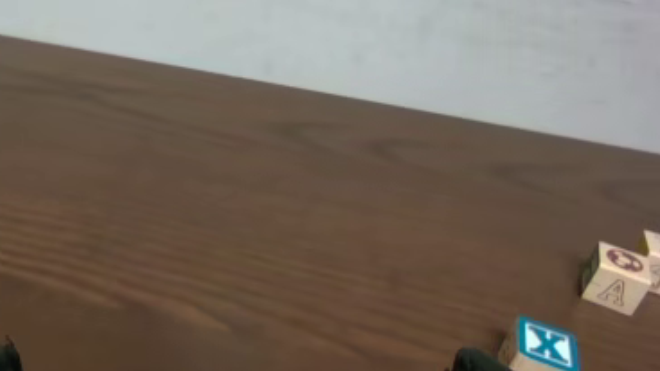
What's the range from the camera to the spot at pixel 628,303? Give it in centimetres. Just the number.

40.5

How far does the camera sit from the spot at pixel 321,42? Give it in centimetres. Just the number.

58.5

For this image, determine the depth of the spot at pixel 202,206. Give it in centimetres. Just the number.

40.8

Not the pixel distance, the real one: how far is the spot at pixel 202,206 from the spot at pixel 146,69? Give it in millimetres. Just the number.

241

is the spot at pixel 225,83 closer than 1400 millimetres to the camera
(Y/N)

Y

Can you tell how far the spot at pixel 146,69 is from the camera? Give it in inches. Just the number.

22.9

